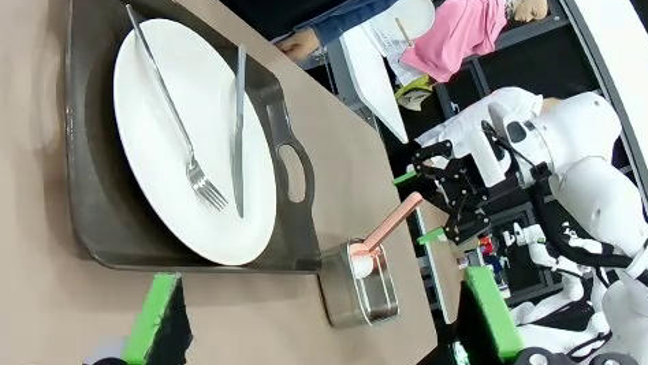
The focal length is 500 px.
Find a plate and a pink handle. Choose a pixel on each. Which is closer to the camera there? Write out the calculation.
Plate: at (200, 79), depth ≈ 51.4 cm
Pink handle: at (416, 198), depth ≈ 69.1 cm
Comparison: 51.4 < 69.1
Answer: plate
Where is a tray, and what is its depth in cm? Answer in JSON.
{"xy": [118, 227], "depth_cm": 34.9}
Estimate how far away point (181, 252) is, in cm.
40.9
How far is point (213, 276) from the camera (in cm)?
44.7
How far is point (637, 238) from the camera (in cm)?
57.6
